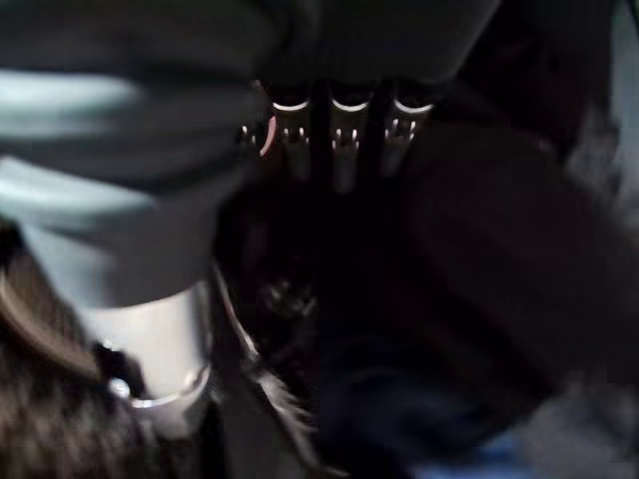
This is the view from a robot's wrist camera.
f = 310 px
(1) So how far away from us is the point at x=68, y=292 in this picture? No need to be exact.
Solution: Roughly 8 centimetres.
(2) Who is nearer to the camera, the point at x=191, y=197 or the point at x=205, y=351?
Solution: The point at x=191, y=197.
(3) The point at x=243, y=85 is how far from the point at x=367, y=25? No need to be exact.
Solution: Roughly 3 centimetres.
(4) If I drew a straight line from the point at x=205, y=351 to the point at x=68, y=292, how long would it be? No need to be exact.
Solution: Roughly 4 centimetres.
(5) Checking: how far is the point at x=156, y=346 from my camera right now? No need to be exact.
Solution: Roughly 9 centimetres.
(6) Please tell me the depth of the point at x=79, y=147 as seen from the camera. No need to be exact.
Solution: Roughly 5 centimetres.
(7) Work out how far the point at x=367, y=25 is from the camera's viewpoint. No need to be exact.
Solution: Roughly 6 centimetres.
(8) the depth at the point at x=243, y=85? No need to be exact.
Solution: Roughly 6 centimetres.
